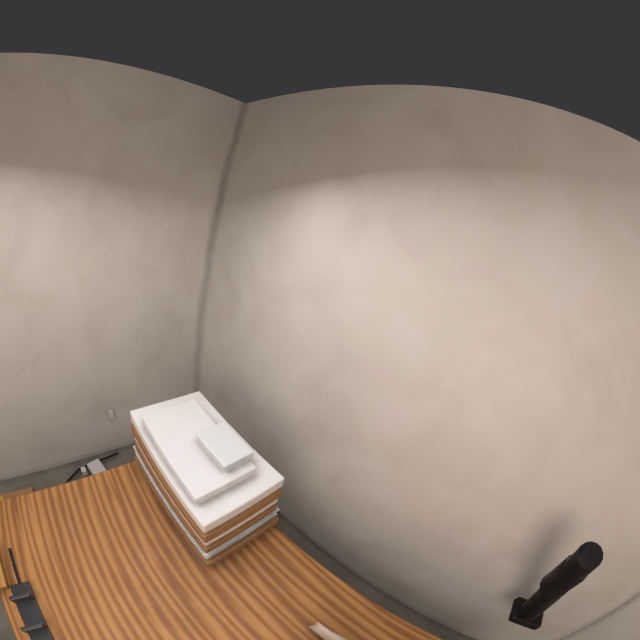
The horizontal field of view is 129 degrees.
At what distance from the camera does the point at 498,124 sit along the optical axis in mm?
685

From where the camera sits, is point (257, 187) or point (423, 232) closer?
point (423, 232)

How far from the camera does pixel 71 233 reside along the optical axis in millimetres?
1040

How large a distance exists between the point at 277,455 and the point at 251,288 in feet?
3.370

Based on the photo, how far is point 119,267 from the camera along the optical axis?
1348 mm

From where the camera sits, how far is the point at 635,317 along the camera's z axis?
1.618 ft

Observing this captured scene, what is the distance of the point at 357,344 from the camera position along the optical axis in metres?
1.172

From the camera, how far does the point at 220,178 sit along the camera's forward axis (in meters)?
1.611

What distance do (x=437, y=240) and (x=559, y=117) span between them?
679 mm

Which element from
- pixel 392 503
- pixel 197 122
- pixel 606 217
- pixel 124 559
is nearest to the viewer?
pixel 606 217

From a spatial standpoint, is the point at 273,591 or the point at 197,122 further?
the point at 197,122

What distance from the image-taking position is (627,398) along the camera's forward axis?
0.514 m

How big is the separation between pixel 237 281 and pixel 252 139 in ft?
2.883

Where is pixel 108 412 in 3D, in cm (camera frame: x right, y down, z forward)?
(-150.9, 66.0, 156.5)

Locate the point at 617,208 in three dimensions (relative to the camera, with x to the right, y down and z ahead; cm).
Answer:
(93.2, -34.9, 48.7)

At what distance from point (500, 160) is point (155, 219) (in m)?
1.718

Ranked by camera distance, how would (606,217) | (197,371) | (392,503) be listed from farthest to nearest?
(197,371)
(392,503)
(606,217)

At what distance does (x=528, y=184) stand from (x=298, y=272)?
40.81 inches

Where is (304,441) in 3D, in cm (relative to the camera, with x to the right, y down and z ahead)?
(-8.4, 65.9, 144.8)

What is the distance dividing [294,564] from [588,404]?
1.225 m

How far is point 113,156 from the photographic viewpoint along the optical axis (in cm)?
104.0

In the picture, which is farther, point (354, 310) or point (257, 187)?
point (257, 187)

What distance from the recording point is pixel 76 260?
111.9 cm
